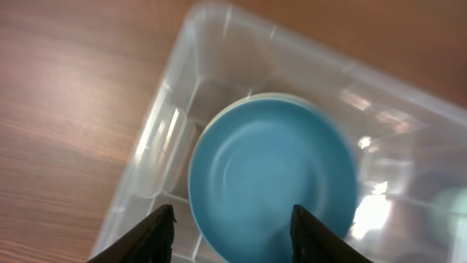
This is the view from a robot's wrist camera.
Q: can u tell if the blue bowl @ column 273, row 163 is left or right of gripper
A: Horizontally, the blue bowl @ column 273, row 163 is offset from the gripper to the right.
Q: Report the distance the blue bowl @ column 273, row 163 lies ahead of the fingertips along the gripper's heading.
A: Looking down the gripper's axis, the fingertips are behind the blue bowl @ column 273, row 163 by 204 millimeters.
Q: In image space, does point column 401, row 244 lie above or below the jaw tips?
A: In the image, point column 401, row 244 is below the jaw tips.
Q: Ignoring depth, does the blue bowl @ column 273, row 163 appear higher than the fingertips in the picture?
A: Yes.
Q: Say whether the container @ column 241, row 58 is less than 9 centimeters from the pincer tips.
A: no
